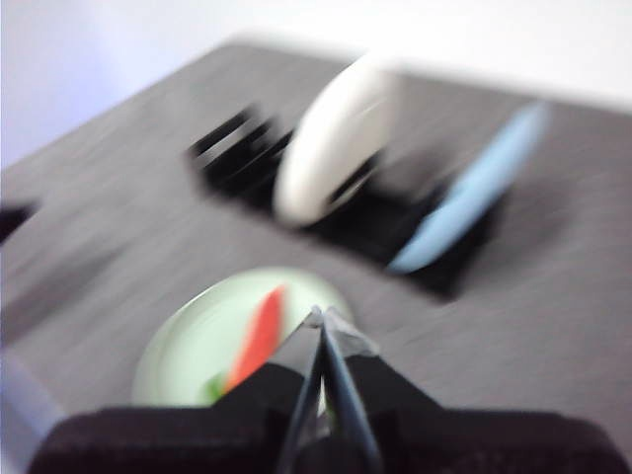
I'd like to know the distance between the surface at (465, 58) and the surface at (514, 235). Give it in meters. about 0.395 m
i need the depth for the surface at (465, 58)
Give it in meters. about 0.778 m
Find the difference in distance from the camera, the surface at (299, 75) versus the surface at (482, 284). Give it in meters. about 0.405 m
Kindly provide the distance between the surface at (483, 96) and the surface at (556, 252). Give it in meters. about 0.353 m
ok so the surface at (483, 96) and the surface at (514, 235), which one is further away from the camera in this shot the surface at (483, 96)
